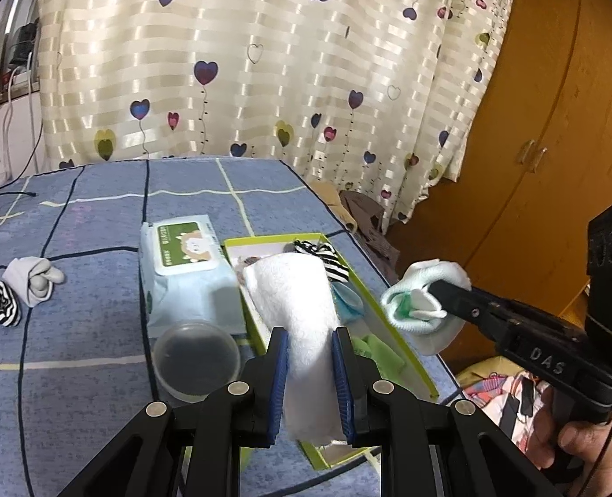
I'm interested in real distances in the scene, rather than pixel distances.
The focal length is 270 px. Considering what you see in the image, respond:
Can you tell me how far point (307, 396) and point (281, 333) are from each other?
32 mm

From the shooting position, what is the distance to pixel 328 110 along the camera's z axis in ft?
2.39

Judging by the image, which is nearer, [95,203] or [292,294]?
[292,294]

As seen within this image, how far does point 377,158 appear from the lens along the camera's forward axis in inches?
36.68

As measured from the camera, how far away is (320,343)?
0.12 meters

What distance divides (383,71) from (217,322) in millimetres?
850

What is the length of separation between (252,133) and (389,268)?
0.65 metres

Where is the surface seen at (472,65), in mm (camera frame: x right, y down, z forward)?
(566, -645, 638)

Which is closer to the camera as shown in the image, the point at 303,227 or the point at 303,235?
the point at 303,235

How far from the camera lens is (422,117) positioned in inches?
31.46

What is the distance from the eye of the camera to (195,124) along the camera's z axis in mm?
605

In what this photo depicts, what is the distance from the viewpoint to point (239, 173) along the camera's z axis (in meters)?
0.57

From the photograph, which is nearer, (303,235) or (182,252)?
(182,252)

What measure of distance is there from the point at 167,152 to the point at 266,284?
0.59 meters

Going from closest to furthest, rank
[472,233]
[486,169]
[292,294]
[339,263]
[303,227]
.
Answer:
[292,294] → [339,263] → [303,227] → [486,169] → [472,233]

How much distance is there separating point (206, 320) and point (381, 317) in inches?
8.04

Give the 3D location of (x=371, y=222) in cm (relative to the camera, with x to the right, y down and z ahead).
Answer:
(25.9, -10.5, 104.5)

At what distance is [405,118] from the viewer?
78.7cm

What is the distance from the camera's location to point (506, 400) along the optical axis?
2.027ft

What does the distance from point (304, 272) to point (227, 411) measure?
89mm

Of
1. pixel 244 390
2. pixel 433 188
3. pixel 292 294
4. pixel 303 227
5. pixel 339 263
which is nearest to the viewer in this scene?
pixel 244 390

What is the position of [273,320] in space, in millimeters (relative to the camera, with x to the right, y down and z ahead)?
(-16, 36, 132)

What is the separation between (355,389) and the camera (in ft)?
0.25
